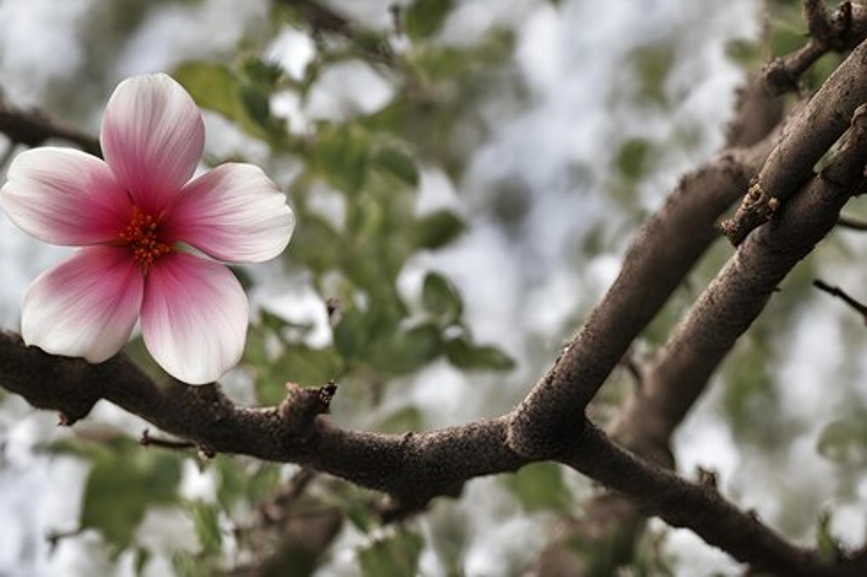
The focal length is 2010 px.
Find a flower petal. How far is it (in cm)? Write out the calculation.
Location: (153, 138)
Edge pixels: (151, 75), (156, 213)
Span in the image = √((156 − 151)² + (213 − 75)²) = 138 px
Actual span ≈ 2.9 cm
Depth = focal length × actual span ÷ span in the image = 2010 × 2.9 ÷ 138 = 42.2 cm
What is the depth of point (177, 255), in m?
0.43
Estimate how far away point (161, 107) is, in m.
0.42
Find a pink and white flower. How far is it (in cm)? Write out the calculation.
Location: (145, 238)
Edge pixels: (121, 85), (174, 376)
Span in the image = √((174 − 121)² + (376 − 85)²) = 296 px
Actual span ≈ 6.2 cm
Depth = focal length × actual span ÷ span in the image = 2010 × 6.2 ÷ 296 = 42.1 cm
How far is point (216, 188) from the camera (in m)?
0.43
